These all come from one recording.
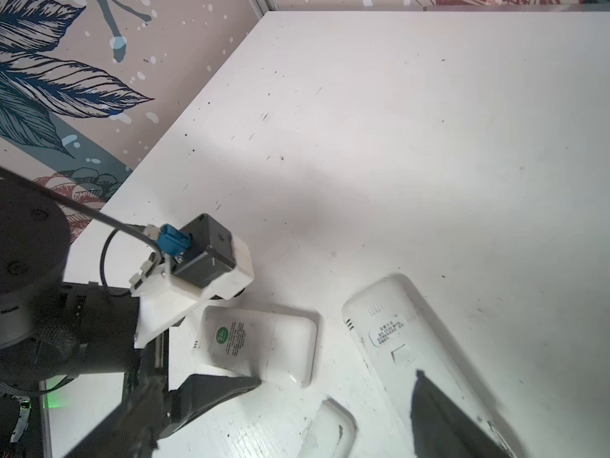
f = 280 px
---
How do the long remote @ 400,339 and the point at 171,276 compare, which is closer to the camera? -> point at 171,276
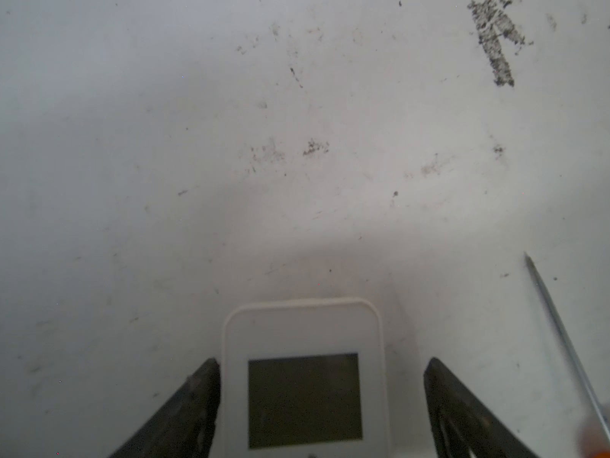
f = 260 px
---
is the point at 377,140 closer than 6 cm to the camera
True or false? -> False.
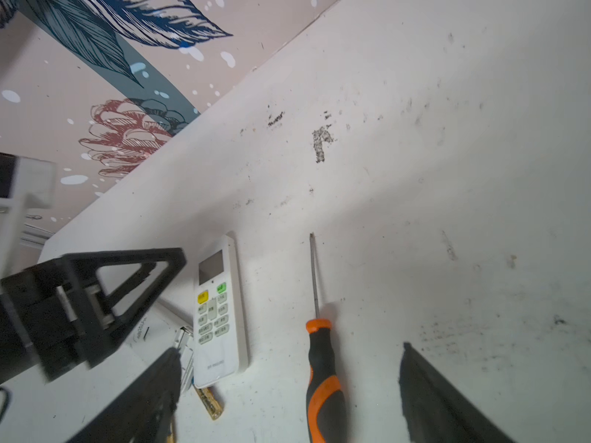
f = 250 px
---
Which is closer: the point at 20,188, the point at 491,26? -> point at 20,188
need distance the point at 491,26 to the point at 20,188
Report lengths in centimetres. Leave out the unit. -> 39.0
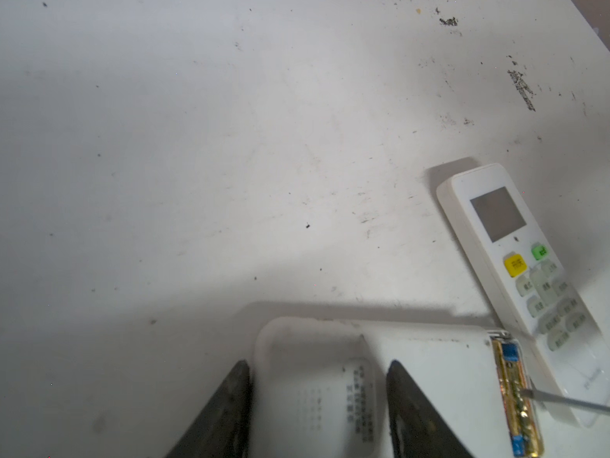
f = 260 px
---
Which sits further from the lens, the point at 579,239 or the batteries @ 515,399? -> point at 579,239
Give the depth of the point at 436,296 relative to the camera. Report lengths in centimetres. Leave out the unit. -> 13.6
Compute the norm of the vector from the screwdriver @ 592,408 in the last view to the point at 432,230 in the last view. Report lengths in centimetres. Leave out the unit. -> 10.8
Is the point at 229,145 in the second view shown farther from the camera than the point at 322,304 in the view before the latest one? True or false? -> False.
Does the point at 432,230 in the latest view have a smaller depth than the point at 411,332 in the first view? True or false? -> True.
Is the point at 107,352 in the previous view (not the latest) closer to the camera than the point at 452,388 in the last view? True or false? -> False.
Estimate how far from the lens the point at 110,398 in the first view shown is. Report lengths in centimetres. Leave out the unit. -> 32.4
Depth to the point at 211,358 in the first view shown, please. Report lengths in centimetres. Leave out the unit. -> 27.3
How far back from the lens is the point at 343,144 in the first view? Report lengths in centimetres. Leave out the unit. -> 34.2
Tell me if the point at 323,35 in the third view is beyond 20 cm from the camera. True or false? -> True.
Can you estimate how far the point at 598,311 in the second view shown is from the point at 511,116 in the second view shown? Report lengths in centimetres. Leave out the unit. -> 8.8
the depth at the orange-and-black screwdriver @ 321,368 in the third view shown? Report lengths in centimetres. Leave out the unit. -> 16.9
